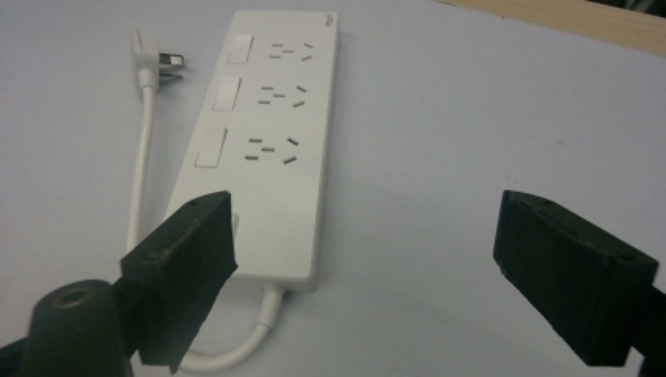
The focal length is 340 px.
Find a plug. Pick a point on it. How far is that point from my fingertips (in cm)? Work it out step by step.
Where the fingertips would meet: at (359, 208), depth ~ 11.2 cm
Plug: at (156, 65), depth ~ 24.6 cm
Ahead = object depth - fingertip depth = 24.6 - 11.2 = 13.4 cm
Right of the fingertips ~ -13.6 cm
Down from the fingertips ~ -9.6 cm
Total distance = sqrt(ahead**2 + right**2 + down**2) = sqrt(13.4**2 + (-13.6)**2 + (-9.6)**2) = 21.4 cm
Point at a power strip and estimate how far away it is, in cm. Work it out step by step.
Location: (255, 156)
Edges: (191, 141), (326, 153)
Size in the image = sqrt((326 - 191)**2 + (153 - 141)**2) = 136 px
Physical size ~ 8.5 cm
Distance from the camera = focal length * physical size / size in the image = 340 * 8.5 / 136 = 21.2 cm
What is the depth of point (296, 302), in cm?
18.8
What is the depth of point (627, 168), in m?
0.225
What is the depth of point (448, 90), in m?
0.261
